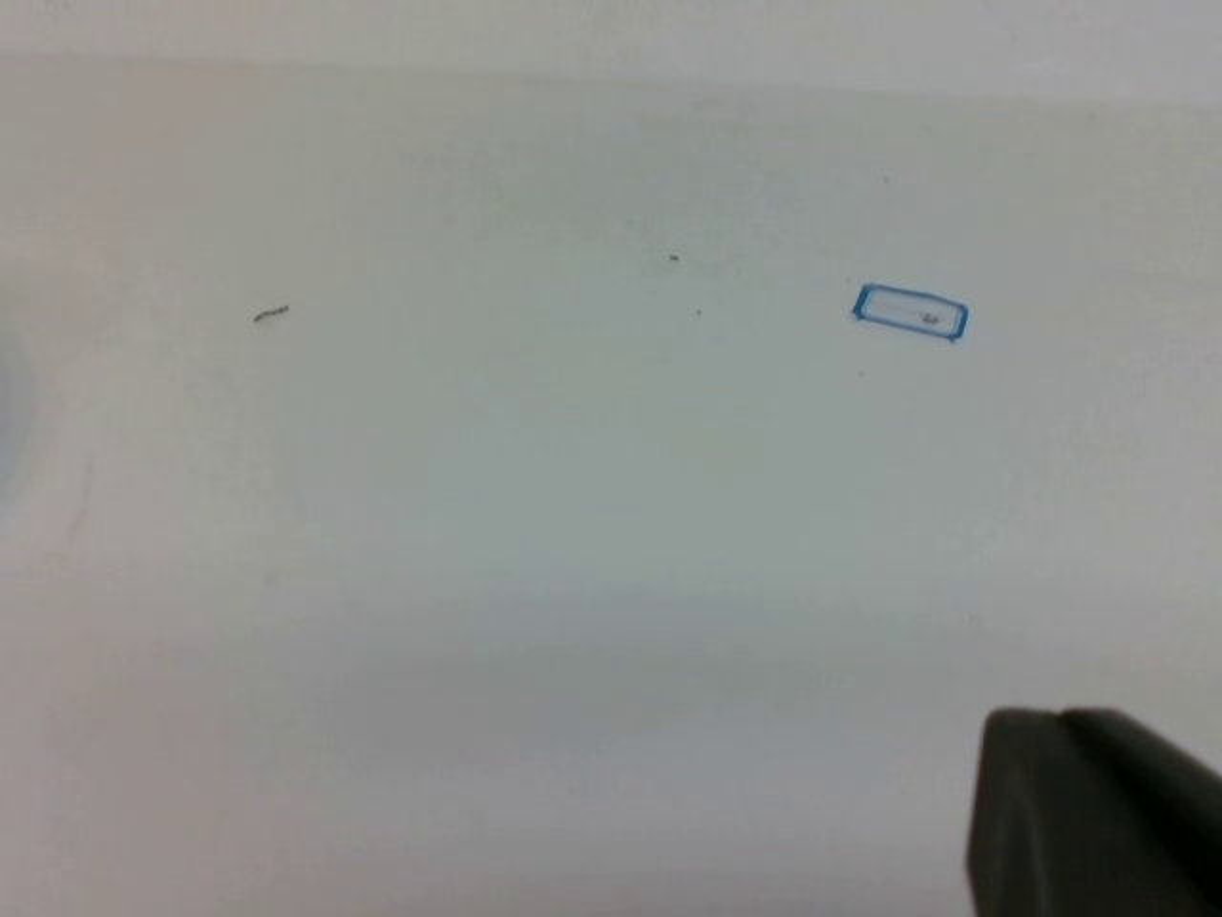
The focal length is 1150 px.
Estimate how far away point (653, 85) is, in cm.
47.9
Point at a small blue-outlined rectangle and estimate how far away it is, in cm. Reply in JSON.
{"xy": [913, 312], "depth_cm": 37.1}
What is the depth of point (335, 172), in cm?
45.4
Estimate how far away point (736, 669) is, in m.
0.288
